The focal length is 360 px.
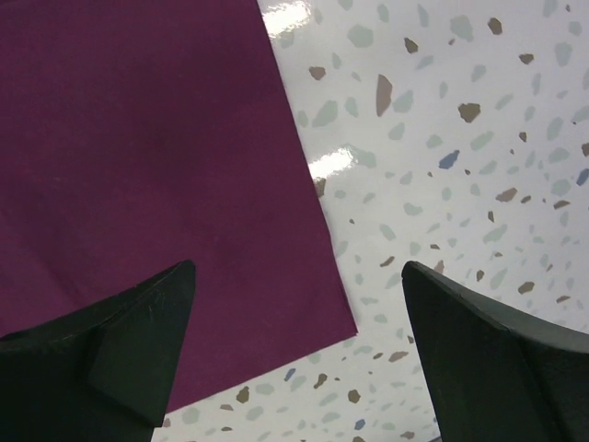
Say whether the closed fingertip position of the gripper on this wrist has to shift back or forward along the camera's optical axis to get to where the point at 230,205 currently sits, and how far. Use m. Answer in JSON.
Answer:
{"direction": "forward", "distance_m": 0.105}

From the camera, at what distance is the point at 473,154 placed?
0.950ft

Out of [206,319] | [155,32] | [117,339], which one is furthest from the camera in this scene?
[206,319]

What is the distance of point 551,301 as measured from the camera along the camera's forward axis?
38.4cm

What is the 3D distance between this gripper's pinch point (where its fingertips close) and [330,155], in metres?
0.133

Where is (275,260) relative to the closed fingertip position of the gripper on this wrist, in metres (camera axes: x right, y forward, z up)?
(-0.019, 0.129, -0.008)

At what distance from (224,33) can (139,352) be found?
0.618ft

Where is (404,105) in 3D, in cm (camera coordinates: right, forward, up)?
(7.4, 26.0, 8.7)

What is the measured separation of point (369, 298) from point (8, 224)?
27.1cm

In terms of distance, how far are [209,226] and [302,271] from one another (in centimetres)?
8.1

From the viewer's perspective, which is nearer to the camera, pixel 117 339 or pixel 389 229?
pixel 117 339

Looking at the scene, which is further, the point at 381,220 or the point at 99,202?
the point at 381,220

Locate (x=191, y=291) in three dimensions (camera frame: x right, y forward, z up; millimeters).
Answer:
(-44, 145, -26)

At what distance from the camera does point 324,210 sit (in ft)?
0.908

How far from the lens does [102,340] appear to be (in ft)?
0.264

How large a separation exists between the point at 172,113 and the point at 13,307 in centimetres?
17.3

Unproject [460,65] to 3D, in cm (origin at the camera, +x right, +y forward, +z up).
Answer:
(11.4, 25.8, 11.6)

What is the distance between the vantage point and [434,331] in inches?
4.55

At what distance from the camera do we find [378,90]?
0.251 m

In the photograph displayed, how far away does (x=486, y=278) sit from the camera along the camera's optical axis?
0.347 meters

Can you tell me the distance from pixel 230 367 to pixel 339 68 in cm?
25.2

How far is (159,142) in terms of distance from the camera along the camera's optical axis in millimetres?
228

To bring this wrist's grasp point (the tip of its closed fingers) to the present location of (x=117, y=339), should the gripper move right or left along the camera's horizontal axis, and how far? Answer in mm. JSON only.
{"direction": "left", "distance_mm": 43}

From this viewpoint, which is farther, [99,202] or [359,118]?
[359,118]

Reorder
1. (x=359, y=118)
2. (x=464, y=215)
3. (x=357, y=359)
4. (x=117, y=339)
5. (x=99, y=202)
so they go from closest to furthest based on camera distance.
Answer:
(x=117, y=339) → (x=99, y=202) → (x=359, y=118) → (x=464, y=215) → (x=357, y=359)

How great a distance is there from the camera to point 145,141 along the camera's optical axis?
22.6 cm

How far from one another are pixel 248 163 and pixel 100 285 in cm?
13.7
